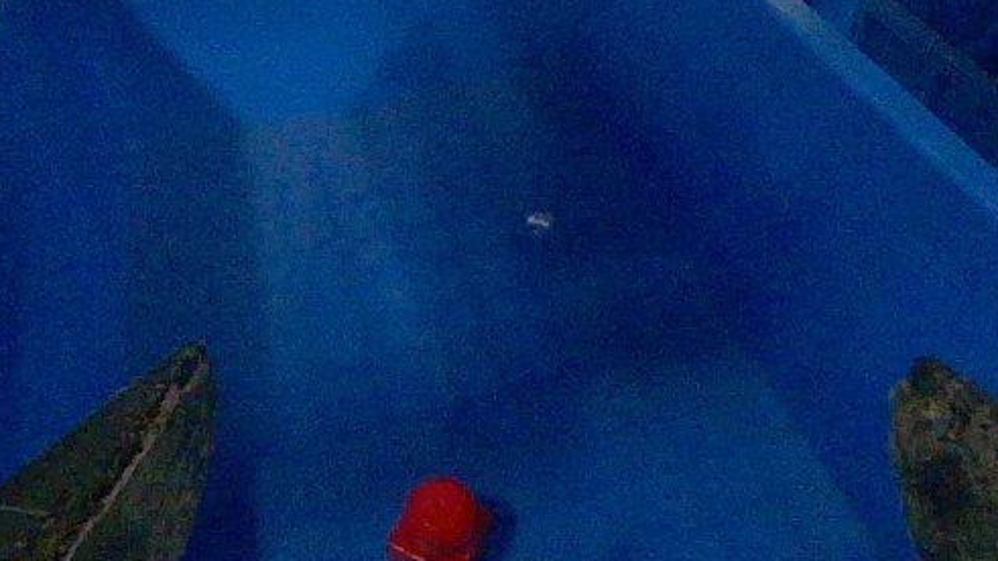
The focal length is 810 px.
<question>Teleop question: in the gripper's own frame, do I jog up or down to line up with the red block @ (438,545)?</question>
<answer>You'd move down.</answer>
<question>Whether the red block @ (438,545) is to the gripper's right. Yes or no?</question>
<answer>no</answer>
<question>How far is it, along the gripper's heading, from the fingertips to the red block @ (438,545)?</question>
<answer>Around 115 mm to go.</answer>
